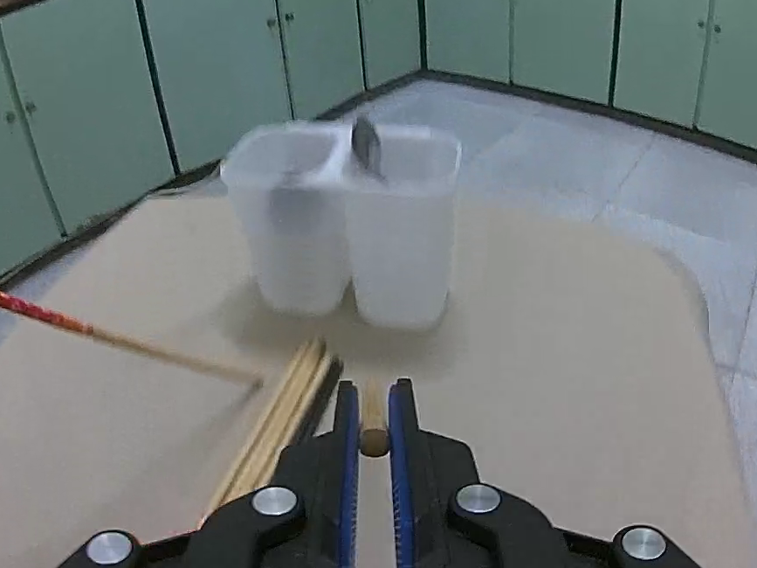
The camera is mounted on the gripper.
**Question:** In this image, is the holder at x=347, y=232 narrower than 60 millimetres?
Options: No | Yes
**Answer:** No

